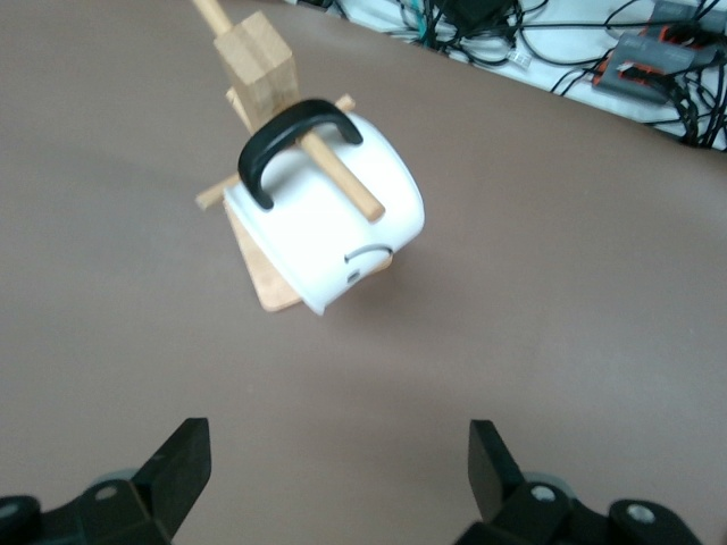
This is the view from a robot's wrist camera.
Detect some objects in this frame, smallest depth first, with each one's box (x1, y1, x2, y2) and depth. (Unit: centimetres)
1. wooden mug rack: [192, 0, 385, 312], 18.7 cm
2. white mug: [225, 111, 425, 315], 23.2 cm
3. gray electronic box: [594, 34, 695, 104], 53.9 cm

